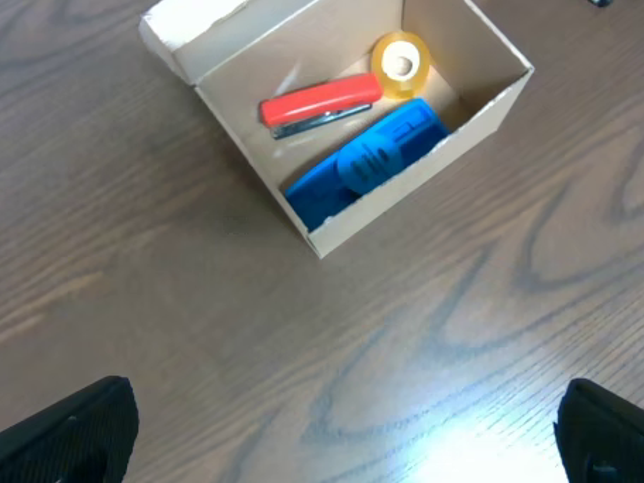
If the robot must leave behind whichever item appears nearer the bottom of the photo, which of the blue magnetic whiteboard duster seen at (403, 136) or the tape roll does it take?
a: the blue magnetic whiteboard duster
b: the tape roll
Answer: b
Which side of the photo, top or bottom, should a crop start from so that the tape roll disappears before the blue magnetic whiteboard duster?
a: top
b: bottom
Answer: a
